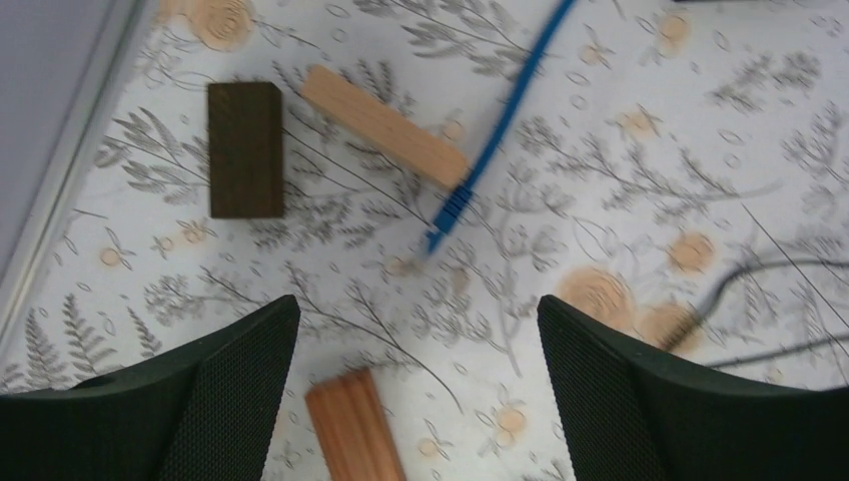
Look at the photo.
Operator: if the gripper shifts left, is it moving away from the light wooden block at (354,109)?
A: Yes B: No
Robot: B: No
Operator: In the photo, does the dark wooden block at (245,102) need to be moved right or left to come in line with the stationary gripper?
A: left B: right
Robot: B: right
